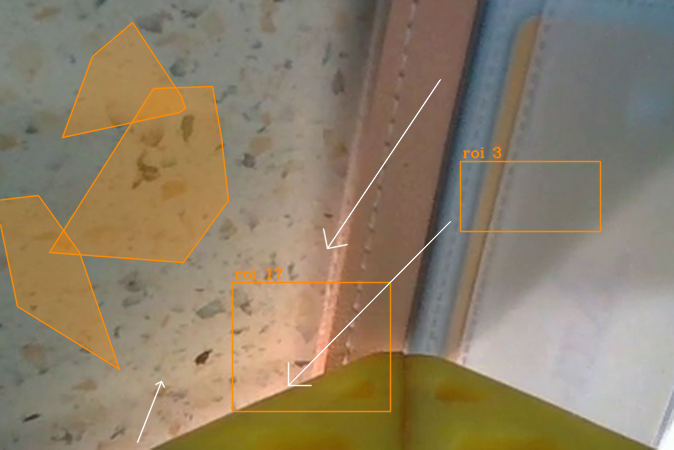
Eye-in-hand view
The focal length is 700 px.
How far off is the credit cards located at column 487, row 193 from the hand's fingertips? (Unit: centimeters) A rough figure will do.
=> 3cm
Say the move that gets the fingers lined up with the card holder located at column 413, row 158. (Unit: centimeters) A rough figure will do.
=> Right: 0cm, up: 3cm
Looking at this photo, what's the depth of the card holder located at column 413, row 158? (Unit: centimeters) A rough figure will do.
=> 9cm
